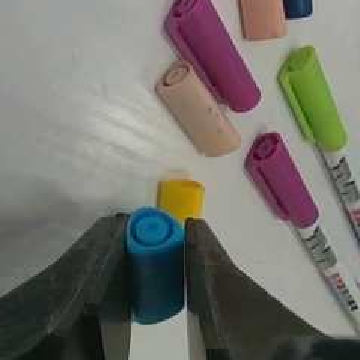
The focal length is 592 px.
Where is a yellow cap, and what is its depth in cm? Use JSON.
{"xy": [180, 198], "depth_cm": 17.1}
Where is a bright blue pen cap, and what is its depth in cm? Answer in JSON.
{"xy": [156, 265], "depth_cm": 13.0}
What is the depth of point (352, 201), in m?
0.23
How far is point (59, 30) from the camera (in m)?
0.14
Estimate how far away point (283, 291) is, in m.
0.23
